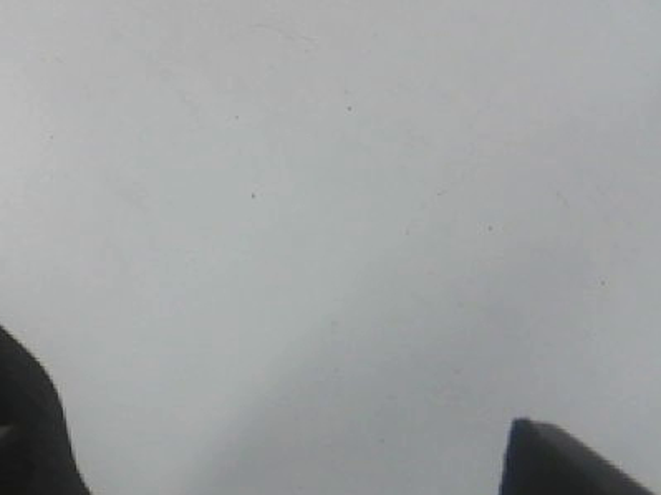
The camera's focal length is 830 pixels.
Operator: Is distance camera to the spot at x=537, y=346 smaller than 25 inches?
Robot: yes
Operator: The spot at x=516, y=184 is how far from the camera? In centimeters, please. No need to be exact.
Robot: 35 centimeters
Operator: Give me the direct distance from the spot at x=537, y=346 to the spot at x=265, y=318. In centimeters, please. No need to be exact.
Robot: 11 centimeters
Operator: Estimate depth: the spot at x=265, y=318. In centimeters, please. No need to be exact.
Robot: 32 centimeters
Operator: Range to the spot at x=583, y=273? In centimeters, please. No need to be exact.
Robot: 36 centimeters
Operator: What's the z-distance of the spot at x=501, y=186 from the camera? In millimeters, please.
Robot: 352 millimeters
